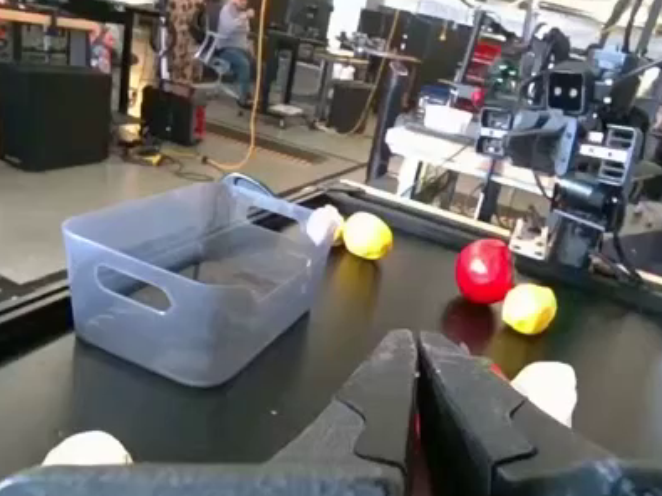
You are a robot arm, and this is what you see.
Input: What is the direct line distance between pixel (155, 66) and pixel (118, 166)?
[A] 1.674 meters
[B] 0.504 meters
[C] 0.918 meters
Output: C
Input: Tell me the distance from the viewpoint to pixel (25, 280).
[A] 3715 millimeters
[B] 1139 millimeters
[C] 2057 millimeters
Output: C
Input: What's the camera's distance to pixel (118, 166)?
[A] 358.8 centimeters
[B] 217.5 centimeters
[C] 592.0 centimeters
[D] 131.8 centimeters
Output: A
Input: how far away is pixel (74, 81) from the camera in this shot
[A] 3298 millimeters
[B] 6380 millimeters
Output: A
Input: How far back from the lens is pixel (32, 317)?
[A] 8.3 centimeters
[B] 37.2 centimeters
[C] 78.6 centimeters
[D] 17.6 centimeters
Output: B
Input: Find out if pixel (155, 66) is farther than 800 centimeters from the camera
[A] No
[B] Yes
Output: A
